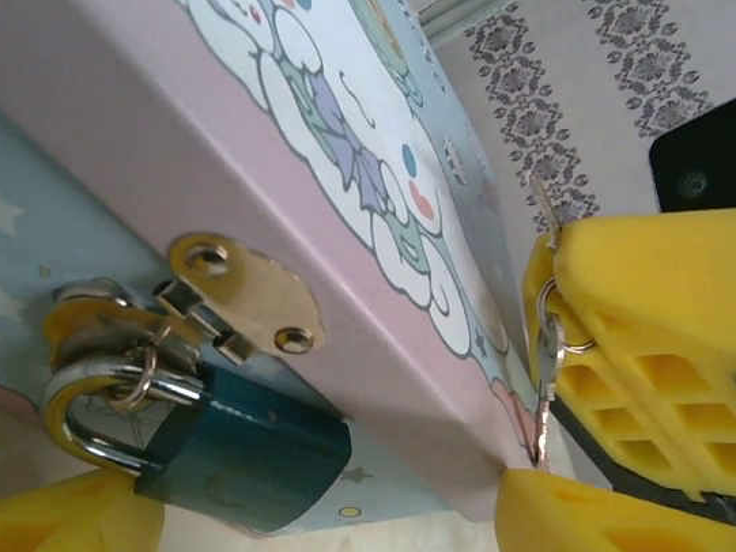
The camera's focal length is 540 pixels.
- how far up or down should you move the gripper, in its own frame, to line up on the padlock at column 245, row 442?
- It's 2.1 cm up.
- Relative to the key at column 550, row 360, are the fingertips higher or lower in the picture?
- The fingertips are lower in the picture.
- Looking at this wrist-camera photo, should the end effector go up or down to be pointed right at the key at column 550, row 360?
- Up from the camera's view.
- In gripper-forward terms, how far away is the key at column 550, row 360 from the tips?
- About 2.3 cm, forward only.
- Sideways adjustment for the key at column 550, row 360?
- For the key at column 550, row 360: 4.5 cm to the right.
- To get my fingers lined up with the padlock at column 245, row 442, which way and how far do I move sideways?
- That's 1.2 cm to the left.
